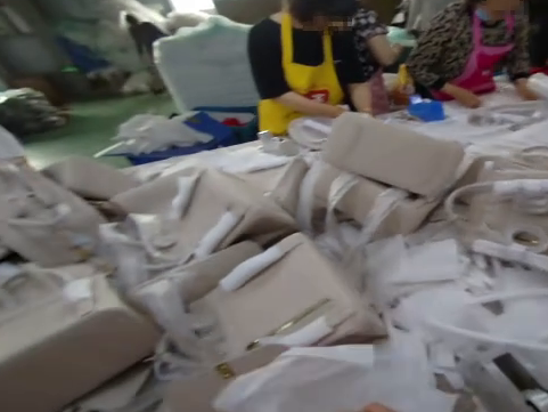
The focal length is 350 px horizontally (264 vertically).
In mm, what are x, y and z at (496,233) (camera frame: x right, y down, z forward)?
(397, 64, 564)

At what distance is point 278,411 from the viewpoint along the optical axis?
35.5cm

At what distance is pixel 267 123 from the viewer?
1.59 meters

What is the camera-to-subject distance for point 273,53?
131.0cm

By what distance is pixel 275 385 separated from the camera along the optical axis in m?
0.36

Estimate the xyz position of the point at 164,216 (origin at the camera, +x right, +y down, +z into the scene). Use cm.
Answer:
(-23.8, 3.2, 88.4)

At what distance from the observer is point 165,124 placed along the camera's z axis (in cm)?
270.9

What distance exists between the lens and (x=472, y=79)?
4.894 ft

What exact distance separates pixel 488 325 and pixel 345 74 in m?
1.32

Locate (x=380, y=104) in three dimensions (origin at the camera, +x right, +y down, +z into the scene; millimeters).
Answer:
(580, -729, 1840)

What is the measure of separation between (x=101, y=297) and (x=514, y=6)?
1696mm

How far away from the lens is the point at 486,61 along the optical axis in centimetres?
137.2

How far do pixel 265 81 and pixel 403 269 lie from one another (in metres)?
1.13

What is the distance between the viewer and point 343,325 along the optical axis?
1.636ft

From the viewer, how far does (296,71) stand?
1341 millimetres
